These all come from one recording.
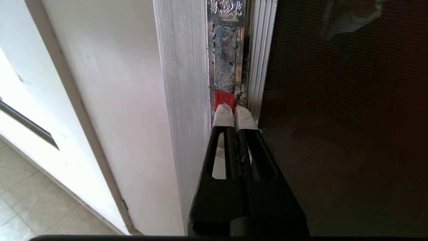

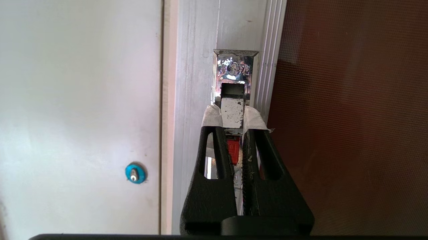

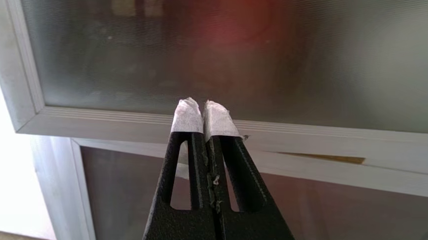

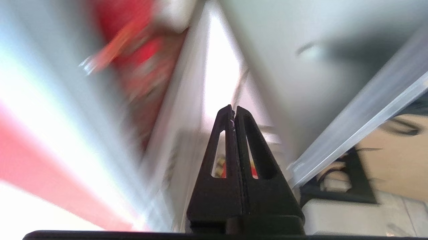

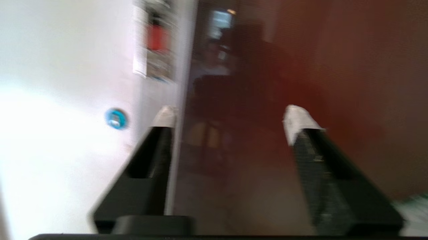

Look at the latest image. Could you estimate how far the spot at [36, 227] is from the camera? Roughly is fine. 68 centimeters.
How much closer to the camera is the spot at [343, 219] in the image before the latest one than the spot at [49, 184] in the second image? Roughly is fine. 10 centimeters.
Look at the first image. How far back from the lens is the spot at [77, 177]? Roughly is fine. 112 centimeters.
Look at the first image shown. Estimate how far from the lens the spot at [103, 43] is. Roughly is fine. 49 centimeters.
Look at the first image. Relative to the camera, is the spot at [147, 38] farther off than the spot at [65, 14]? No.
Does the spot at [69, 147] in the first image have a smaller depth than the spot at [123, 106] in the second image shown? No.
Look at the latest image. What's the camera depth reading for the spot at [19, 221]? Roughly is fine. 69 centimeters.
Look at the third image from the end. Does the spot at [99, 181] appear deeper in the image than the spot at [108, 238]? No.
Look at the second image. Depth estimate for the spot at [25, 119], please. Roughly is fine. 45 centimeters.
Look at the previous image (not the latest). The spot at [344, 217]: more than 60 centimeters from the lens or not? No.
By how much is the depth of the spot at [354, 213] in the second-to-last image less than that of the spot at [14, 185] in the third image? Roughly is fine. 36 centimeters.
